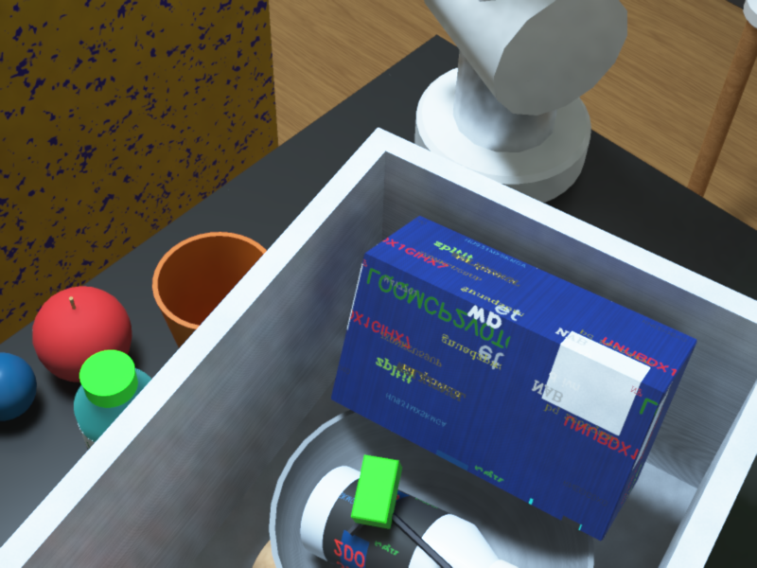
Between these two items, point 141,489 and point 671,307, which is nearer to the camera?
point 141,489

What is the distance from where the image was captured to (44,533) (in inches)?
18.97

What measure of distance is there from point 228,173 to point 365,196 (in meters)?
0.637

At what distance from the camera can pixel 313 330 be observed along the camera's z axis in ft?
2.152

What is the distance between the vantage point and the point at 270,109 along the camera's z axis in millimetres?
1235

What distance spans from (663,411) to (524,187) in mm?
278

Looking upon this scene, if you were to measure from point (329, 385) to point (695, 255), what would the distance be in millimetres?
288

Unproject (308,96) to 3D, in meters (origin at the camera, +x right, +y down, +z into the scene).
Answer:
(-0.124, -0.330, 1.947)

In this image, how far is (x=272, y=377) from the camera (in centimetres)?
63.0

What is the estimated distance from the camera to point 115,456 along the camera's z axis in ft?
1.658

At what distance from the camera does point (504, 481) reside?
58.6 centimetres

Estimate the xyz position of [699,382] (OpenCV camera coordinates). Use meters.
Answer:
(0.179, 0.055, 0.617)

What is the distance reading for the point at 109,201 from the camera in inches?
43.88

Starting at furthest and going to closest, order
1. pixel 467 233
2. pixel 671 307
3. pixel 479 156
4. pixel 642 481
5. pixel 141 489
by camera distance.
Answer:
pixel 479 156 > pixel 642 481 > pixel 467 233 > pixel 671 307 > pixel 141 489

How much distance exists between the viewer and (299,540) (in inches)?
23.65

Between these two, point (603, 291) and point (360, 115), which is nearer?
point (603, 291)

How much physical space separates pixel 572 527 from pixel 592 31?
0.322m
